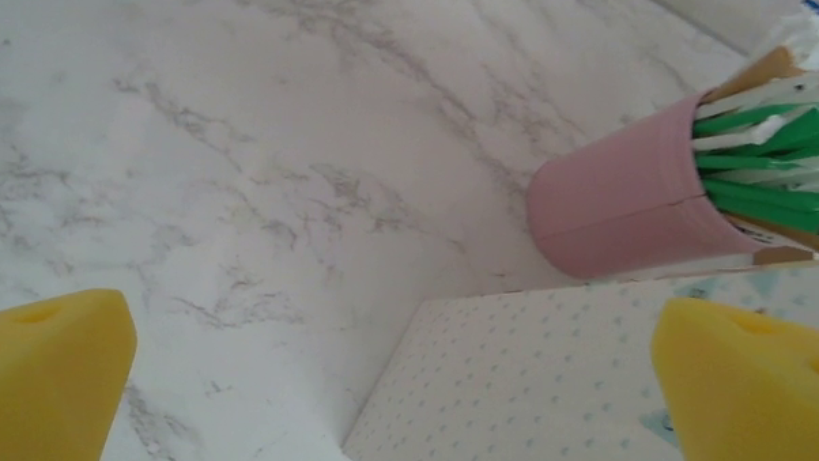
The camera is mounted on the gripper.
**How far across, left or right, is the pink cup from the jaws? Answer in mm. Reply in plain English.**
About 148 mm to the right, I think.

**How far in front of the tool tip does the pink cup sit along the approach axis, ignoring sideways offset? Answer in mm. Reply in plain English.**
Close to 222 mm.

